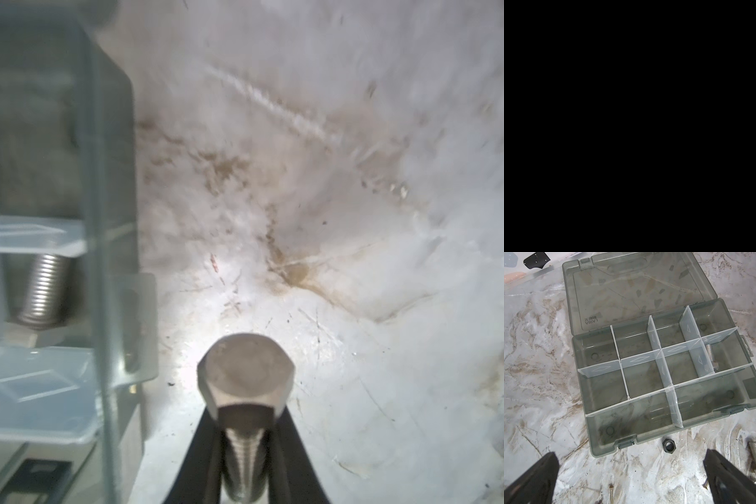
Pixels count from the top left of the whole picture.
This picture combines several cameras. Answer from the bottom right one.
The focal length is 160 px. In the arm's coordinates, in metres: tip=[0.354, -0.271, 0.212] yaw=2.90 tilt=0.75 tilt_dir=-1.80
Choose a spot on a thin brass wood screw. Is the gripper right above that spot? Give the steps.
Thin brass wood screw: at (611, 489)
Where the gripper would land: (631, 437)
Offset right in the picture: about -0.035 m
Offset up in the picture: about -0.080 m
Picture right, in the arm's axes = (cos(yaw), sin(yaw)) = (cos(2.90), sin(2.90)) = (-0.971, 0.239)
Picture up, in the arm's axes = (-sin(yaw), cos(yaw)) = (-0.239, -0.971)
Move = offset right * picture right + offset up * picture up = -0.035 * (-0.971, 0.239) + (-0.080) * (-0.239, -0.971) = (0.053, 0.069) m
Goal = tip + move = (0.354, -0.271) + (0.053, 0.069) = (0.407, -0.202) m
Length of the move = sqrt(0.053^2 + 0.069^2) = 0.087 m
Lined up (within 0.02 m)? 0.087 >= 0.02, so no
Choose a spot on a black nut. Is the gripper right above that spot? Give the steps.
Black nut: at (670, 445)
Where the gripper would land: (631, 437)
Offset right in the picture: about 0.069 m
Offset up in the picture: about -0.016 m
Picture right, in the arm's axes = (cos(yaw), sin(yaw)) = (cos(2.90), sin(2.90)) = (-0.971, 0.239)
Picture up, in the arm's axes = (-sin(yaw), cos(yaw)) = (-0.239, -0.971)
Move = offset right * picture right + offset up * picture up = 0.069 * (-0.971, 0.239) + (-0.016) * (-0.239, -0.971) = (-0.063, 0.032) m
Goal = tip + move = (0.354, -0.271) + (-0.063, 0.032) = (0.291, -0.239) m
Length of the move = sqrt((-0.063)^2 + 0.032^2) = 0.071 m
Lined up (within 0.02 m)? 0.071 >= 0.02, so no
